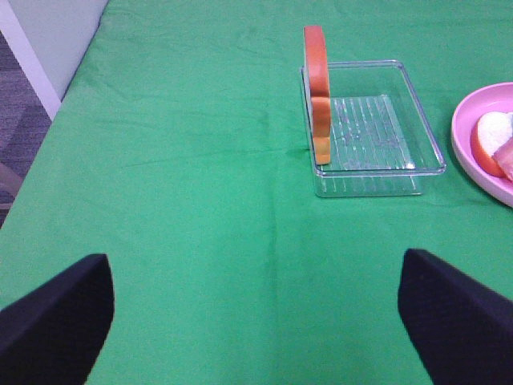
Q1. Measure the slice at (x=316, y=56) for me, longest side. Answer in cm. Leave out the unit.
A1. 15.2

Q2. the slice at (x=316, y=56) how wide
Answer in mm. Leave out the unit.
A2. 21

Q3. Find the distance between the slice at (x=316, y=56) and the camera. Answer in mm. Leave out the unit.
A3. 398

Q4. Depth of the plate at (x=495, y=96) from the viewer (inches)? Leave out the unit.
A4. 20.1

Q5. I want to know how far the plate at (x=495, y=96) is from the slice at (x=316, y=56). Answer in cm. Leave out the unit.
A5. 27.2

